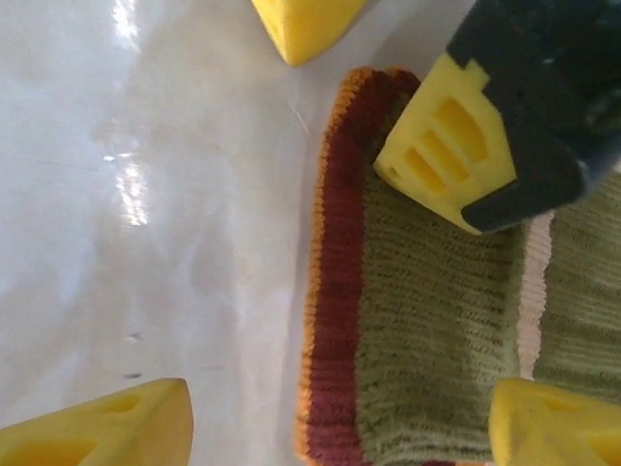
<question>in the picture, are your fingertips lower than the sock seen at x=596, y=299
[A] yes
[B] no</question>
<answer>A</answer>
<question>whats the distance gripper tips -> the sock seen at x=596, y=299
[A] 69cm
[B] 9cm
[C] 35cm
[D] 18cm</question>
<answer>B</answer>
